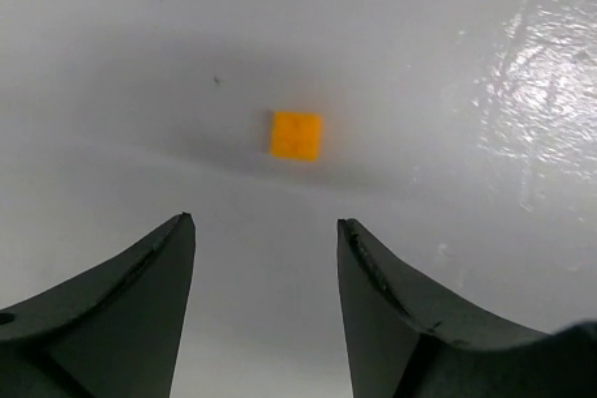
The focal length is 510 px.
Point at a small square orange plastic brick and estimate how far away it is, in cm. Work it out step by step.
Position in the image: (297, 133)
Opposite edges: (269, 136), (321, 136)
Span in pixels = 321 - 269 = 52 px
Real span: about 1.8 cm
Distance from the camera = focal length * real span / span in pixels = 510 * 1.8 / 52 = 17.7 cm
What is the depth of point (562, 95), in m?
0.163
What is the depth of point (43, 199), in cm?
20.9
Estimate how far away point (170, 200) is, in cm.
19.7
